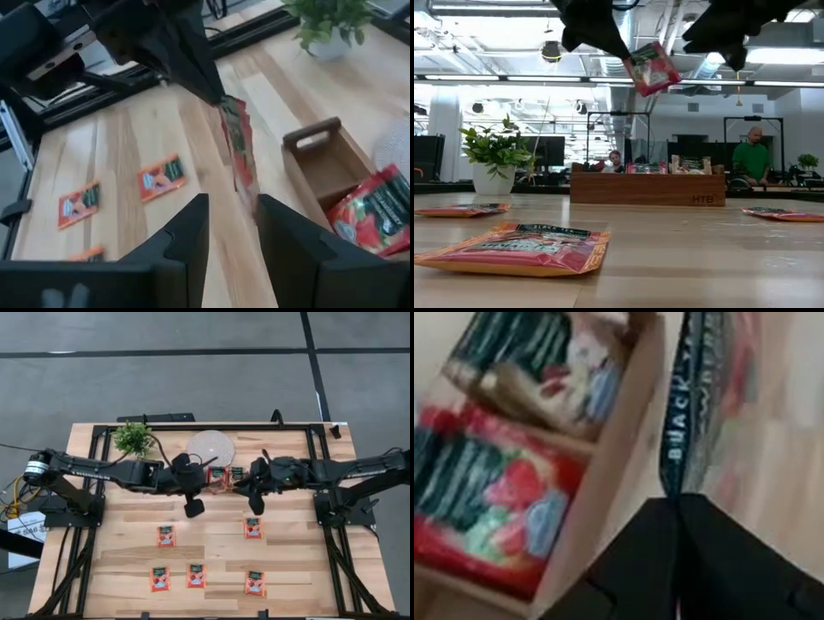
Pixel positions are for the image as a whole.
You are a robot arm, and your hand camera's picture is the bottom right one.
> Can you tell how far the wooden box @ (x=614, y=382) is from the camera? In metres, please.
0.326 metres
> Estimate depth: the surface at (x=480, y=510). In metres, please.
0.284 metres
> what depth is the surface at (x=574, y=340) at
In metres, please.
0.311 metres
> From the camera's point of view, is the surface at (x=647, y=409) more than 0.2 metres away?
Yes
> I'd like to know the distance between the surface at (x=610, y=330) and the wooden box @ (x=614, y=382). In metres, please.
0.028 metres
